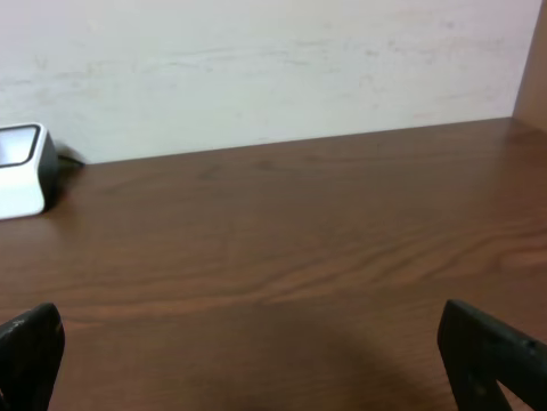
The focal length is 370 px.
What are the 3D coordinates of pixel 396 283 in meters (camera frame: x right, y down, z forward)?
(0.108, 0.069, 0.335)

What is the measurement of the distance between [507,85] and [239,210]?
1.635 ft

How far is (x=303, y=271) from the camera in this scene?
13.86 inches

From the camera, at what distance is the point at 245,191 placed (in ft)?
1.58

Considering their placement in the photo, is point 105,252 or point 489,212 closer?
point 105,252

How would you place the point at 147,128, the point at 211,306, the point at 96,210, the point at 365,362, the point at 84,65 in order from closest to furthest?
the point at 365,362 → the point at 211,306 → the point at 96,210 → the point at 84,65 → the point at 147,128

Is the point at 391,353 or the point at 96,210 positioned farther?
the point at 96,210

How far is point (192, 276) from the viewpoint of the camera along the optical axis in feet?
1.15

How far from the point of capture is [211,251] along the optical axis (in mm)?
380

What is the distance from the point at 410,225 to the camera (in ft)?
1.34

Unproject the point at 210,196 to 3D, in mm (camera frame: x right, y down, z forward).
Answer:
(-82, -11, 473)

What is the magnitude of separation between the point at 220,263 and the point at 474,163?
379 mm

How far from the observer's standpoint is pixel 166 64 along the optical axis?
516 mm

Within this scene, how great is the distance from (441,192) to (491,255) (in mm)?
116

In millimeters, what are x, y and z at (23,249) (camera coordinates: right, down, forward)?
(-279, 49, 391)

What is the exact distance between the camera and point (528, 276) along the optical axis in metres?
0.34

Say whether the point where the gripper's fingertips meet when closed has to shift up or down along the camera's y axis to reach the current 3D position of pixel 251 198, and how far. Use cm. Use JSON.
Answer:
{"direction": "up", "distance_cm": 4.4}

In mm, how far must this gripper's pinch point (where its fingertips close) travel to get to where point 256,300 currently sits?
233

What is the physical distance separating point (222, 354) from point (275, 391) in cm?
4.9

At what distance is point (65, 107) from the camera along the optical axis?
1.708 feet

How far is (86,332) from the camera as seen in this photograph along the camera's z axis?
0.968 feet

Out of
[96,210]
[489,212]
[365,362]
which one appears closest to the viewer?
[365,362]

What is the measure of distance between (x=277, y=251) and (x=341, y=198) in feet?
0.41

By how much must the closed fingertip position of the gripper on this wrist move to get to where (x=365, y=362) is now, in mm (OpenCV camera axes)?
(72, 78, 175)

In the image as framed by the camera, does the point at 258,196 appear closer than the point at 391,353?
No

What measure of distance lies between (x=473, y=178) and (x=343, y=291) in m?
0.27

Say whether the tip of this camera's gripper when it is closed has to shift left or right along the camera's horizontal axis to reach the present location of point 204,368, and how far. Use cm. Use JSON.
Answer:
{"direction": "left", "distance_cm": 4.3}
